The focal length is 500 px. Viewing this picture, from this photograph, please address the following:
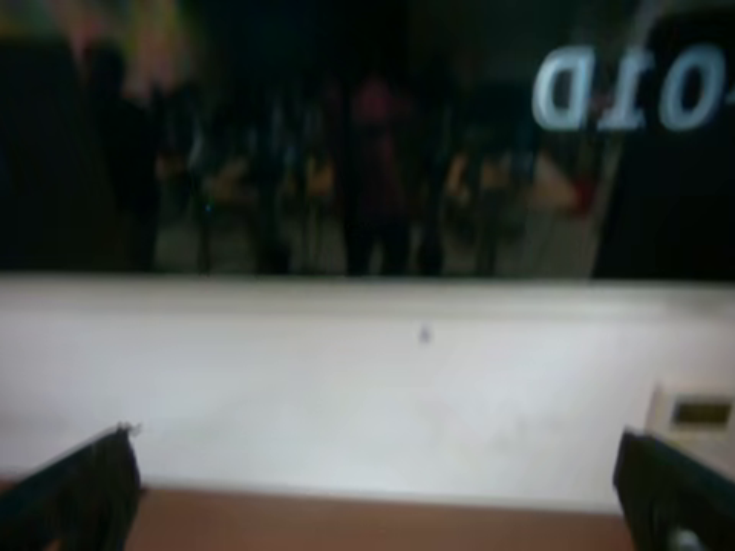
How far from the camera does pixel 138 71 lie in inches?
26.50

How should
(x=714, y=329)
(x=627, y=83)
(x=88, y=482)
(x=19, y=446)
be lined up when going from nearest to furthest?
(x=88, y=482)
(x=627, y=83)
(x=714, y=329)
(x=19, y=446)

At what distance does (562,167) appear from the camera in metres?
0.65

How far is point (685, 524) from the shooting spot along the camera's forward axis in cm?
7.4

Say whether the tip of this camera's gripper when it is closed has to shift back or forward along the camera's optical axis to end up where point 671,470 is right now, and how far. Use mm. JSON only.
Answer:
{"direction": "back", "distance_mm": 19}

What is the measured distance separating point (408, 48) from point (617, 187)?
0.33m

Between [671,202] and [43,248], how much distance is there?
3.107 feet

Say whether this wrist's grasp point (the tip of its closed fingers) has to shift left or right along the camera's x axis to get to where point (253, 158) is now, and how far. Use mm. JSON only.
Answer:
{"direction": "left", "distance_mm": 163}

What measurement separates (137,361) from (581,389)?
692 millimetres

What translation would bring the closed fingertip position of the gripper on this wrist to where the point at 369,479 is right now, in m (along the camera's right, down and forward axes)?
(0.002, 0.316, 0.757)

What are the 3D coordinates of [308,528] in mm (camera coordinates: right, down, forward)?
(-96, 416, 815)

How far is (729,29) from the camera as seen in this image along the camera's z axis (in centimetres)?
56.4

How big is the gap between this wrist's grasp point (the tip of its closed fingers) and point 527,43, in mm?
624

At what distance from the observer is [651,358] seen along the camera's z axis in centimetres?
69.4

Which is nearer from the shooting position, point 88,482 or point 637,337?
point 88,482

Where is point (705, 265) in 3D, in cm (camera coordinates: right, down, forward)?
(47.7, -1.4, 68.3)

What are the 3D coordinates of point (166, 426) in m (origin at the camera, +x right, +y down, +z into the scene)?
(-0.343, 0.258, 0.855)

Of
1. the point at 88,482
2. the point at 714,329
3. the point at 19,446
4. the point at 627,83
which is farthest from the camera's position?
the point at 19,446

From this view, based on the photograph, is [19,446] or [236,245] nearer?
[236,245]

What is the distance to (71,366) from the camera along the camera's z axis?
32.49 inches

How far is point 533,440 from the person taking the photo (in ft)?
2.55

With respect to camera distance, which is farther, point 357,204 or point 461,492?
point 461,492

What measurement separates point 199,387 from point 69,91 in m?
0.48

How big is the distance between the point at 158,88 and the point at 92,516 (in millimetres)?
708

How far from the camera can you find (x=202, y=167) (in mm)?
719

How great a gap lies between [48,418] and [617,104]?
102.8 centimetres

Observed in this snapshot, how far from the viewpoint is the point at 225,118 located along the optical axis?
68.5 cm
